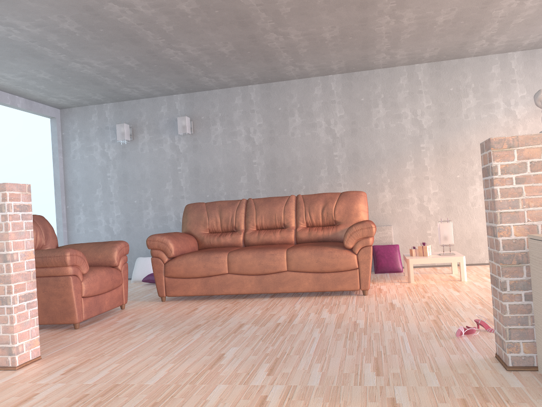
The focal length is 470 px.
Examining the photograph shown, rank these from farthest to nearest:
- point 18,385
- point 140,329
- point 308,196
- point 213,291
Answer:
1. point 308,196
2. point 213,291
3. point 140,329
4. point 18,385

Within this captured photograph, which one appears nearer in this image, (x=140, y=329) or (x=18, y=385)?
(x=18, y=385)

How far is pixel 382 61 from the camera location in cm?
551

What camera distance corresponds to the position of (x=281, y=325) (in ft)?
10.7

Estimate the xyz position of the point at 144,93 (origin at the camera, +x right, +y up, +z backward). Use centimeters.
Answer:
(-167, 145, -619)

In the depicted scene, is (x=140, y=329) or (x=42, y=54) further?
(x=42, y=54)

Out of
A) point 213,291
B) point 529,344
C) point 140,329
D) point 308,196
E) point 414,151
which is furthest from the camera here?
point 414,151

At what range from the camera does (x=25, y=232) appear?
110 inches

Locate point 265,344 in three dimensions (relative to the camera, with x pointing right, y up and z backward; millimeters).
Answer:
(-33, -844, -2819)

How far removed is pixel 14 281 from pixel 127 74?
3313mm

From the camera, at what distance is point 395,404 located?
184 centimetres

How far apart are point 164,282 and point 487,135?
159 inches

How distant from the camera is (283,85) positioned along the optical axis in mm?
6056

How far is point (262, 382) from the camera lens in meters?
2.18

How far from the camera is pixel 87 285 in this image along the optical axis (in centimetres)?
368

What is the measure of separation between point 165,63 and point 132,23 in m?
1.07

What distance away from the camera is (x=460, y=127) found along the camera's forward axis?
18.4 ft

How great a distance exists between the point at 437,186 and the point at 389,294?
2072mm

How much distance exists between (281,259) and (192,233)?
4.37 feet

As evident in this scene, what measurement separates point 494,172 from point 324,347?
130 centimetres

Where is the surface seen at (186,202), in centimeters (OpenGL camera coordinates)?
(-114, 1, -632)

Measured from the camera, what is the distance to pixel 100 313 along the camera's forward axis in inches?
152

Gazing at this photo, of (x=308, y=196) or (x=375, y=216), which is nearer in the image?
(x=308, y=196)
